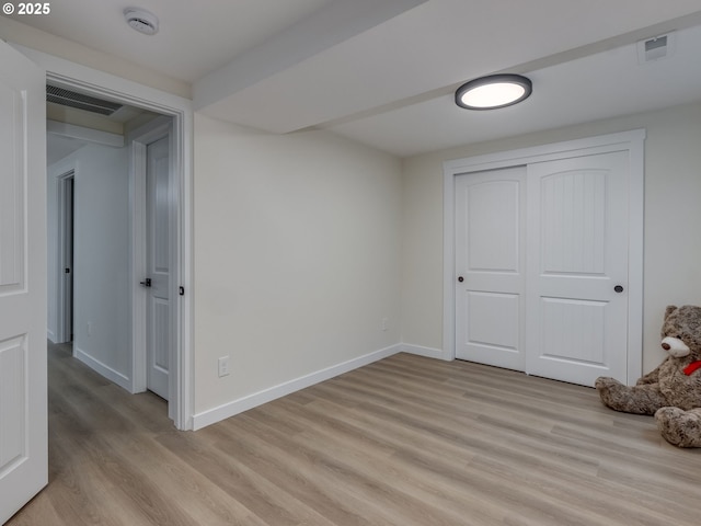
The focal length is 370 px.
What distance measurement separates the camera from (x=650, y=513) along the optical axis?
162 cm

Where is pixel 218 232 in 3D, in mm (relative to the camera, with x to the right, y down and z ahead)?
(-902, -206, 2543)

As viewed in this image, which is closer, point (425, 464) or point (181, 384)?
point (425, 464)

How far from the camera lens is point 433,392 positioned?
10.00ft

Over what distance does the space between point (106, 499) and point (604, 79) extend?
3583mm

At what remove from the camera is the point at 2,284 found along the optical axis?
1.53 metres

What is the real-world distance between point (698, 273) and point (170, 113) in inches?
150

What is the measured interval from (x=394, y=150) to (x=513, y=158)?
1180 mm

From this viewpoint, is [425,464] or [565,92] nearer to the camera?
[425,464]

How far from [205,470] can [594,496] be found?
1919 mm

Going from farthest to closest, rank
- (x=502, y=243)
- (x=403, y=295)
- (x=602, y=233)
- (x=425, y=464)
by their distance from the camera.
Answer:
(x=403, y=295) > (x=502, y=243) > (x=602, y=233) > (x=425, y=464)

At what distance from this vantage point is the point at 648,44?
1.92 meters

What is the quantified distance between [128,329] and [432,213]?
310 cm

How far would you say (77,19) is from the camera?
1759 millimetres

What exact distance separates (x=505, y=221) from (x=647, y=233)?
3.62 feet

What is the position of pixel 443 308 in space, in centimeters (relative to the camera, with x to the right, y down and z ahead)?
(99, 49, 397)

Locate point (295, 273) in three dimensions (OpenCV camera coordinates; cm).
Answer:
(-46, 9, 311)

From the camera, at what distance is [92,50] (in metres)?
2.01

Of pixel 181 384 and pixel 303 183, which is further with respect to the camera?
pixel 303 183

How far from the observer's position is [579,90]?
2482mm

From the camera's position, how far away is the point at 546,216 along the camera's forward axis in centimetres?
336

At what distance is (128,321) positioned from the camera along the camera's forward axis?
309 cm

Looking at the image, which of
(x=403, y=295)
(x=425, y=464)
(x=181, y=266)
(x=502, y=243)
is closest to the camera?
(x=425, y=464)
